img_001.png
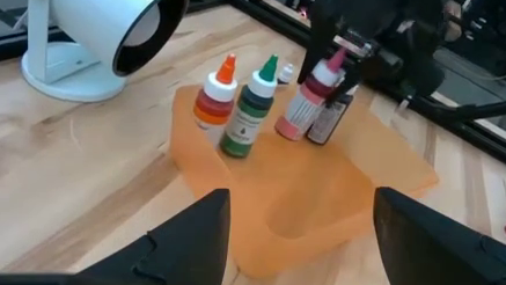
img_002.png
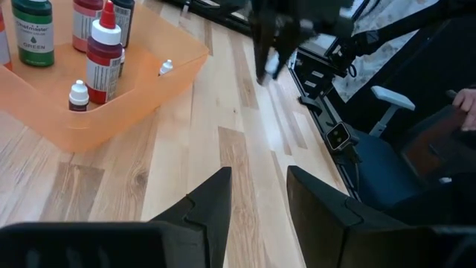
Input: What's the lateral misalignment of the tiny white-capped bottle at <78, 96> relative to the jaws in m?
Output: About 0.182 m to the left, I think.
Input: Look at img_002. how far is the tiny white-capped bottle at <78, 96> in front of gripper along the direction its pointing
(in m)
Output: 0.156 m.
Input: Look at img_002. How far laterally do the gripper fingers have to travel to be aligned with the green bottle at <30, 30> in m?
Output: Best guess: 0.248 m to the left.
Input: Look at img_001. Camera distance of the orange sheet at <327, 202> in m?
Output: Roughly 0.424 m from the viewpoint.
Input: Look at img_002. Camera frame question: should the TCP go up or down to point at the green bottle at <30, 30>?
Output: Shift up.
